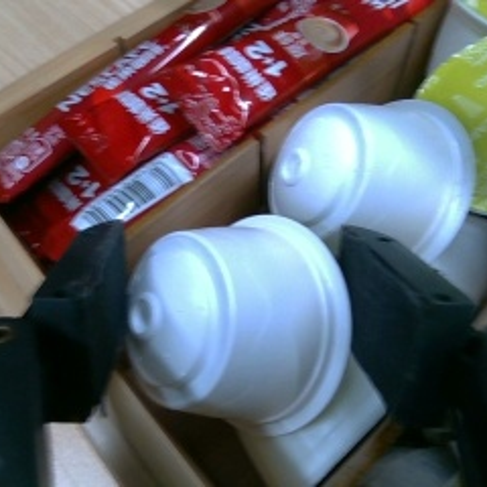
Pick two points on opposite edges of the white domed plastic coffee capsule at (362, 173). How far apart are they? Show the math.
Real size ≈ 4.7 cm
Edge pixels: (277, 164), (473, 186)
Size in pixels = √((473 - 277)² + (186 - 164)²) = 197 px
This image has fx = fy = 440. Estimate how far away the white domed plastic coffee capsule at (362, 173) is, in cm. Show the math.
Distance from the camera = focal length × real size / size in pixels = 440 × 4.7 / 197 = 10.5 cm
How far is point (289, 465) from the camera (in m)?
0.087
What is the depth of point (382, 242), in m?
0.084
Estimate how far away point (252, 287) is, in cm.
7.9
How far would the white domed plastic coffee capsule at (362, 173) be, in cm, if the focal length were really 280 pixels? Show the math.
Distance from the camera = focal length × real size / size in pixels = 280 × 4.7 / 197 = 6.7 cm
